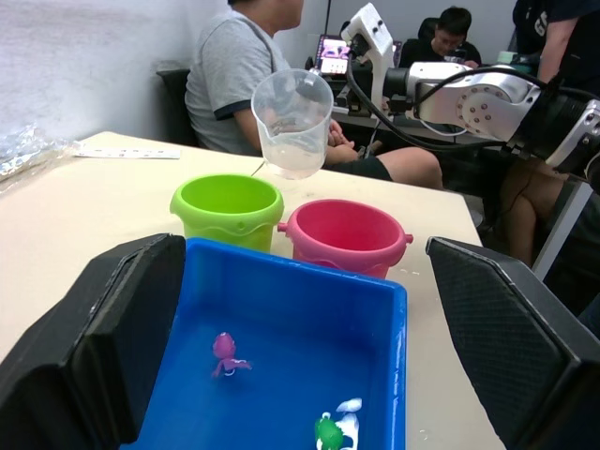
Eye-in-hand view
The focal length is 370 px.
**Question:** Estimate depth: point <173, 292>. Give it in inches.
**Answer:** 3 in

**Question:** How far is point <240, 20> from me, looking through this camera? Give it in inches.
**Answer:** 39 in

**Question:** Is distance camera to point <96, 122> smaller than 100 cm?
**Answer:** yes

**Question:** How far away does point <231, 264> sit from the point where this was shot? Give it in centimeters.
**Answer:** 33 cm

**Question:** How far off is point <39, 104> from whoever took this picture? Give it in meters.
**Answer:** 0.65 m

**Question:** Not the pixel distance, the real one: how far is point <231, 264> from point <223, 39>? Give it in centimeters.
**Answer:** 82 cm

